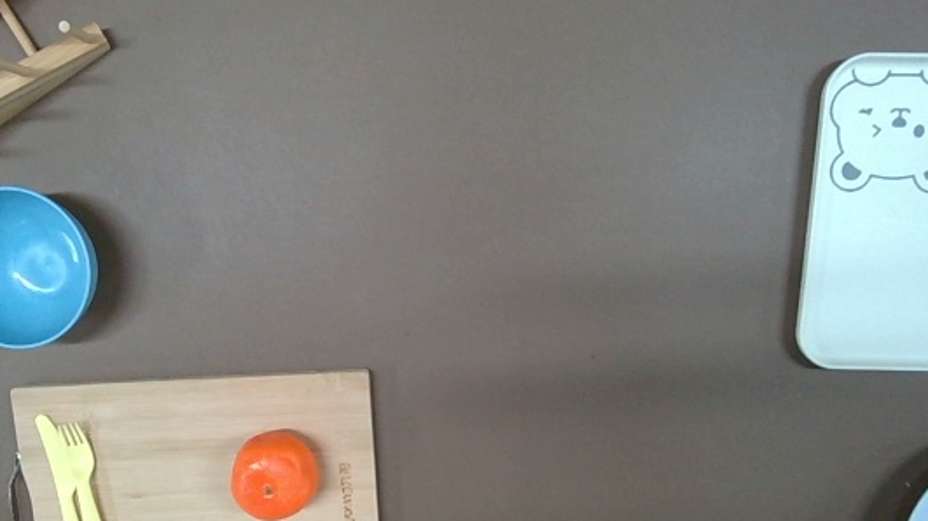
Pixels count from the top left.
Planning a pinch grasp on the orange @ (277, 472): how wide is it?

About 0.072 m, judging by the image.

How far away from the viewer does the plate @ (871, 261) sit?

I'd say 0.585 m.

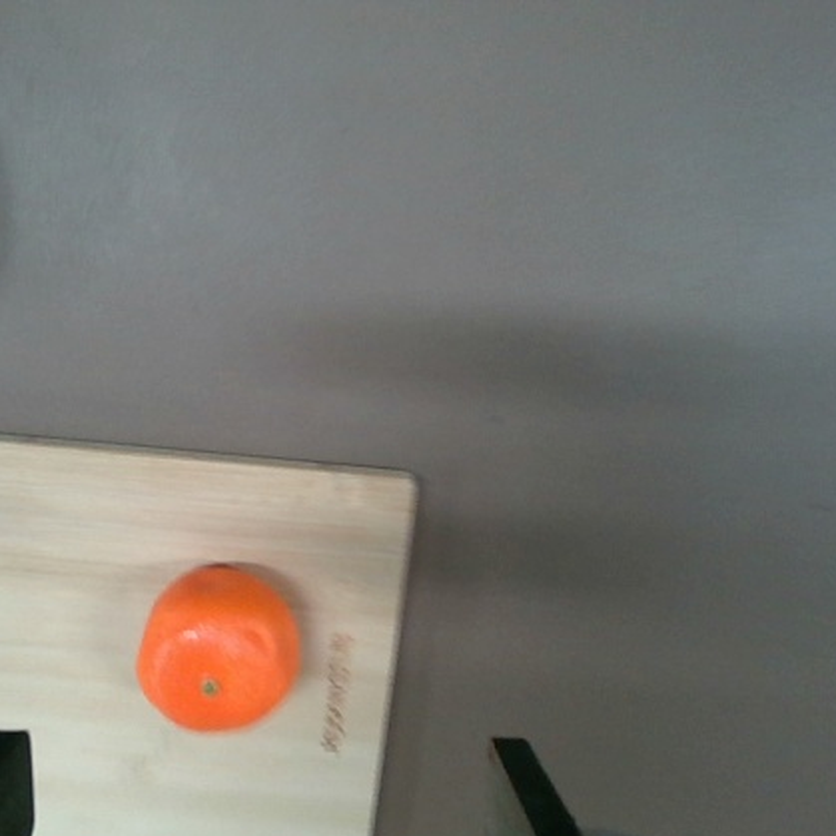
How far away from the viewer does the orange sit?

I'd say 0.334 m.

